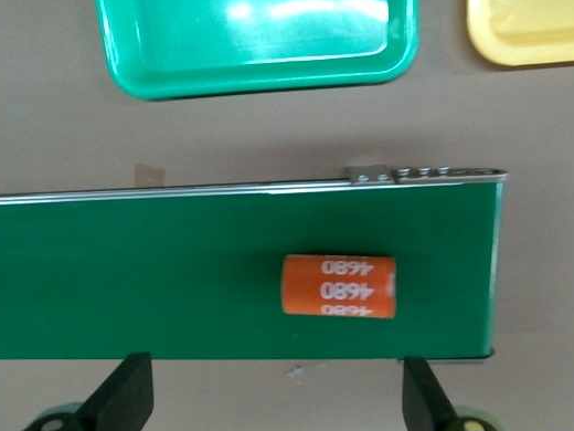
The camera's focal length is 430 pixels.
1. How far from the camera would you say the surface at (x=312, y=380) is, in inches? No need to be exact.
around 18 inches
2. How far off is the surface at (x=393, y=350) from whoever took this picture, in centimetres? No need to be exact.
around 35 centimetres
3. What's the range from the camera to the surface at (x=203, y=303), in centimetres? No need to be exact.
around 36 centimetres
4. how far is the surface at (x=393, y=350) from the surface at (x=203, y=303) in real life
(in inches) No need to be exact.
around 6 inches
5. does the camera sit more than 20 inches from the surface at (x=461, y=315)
no
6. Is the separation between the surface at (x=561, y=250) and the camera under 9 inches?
no
